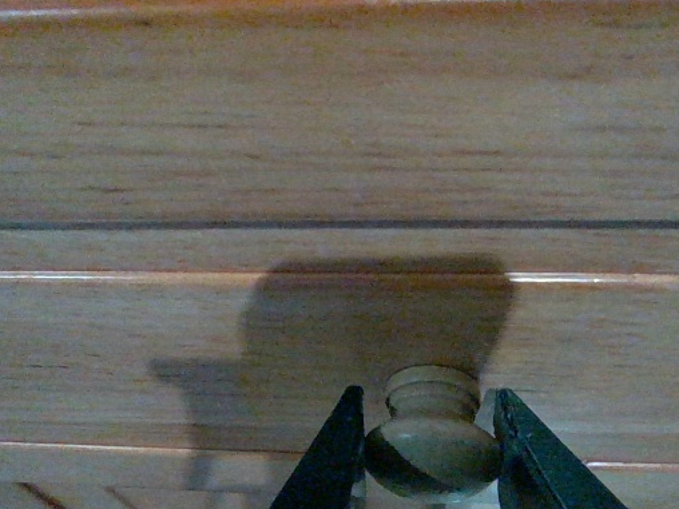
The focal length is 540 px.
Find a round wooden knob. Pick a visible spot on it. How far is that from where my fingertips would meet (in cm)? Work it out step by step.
Where the fingertips would meet: pixel (427, 408), depth ≈ 10.2 cm
Round wooden knob: pixel (431, 456), depth ≈ 8.6 cm
Ahead = object depth - fingertip depth = 8.6 - 10.2 = -1.6 cm
Right of the fingertips ≈ -0.1 cm
Down from the fingertips ≈ 0.4 cm
Distance = √(ahead² + right² + down²) = √((-1.6)² + (-0.1)² + 0.4²) = 1.7 cm
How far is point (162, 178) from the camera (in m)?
0.070
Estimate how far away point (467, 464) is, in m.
0.087
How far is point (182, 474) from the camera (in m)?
0.168
